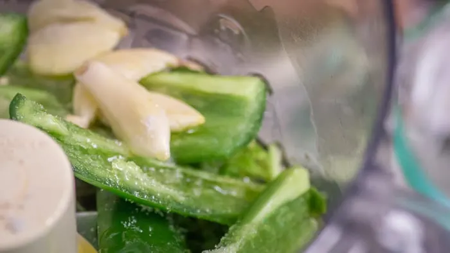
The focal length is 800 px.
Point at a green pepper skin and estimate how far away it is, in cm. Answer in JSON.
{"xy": [141, 171], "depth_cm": 19.1}
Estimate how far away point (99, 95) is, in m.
0.202
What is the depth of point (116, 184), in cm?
18.3
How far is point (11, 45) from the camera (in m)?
0.228
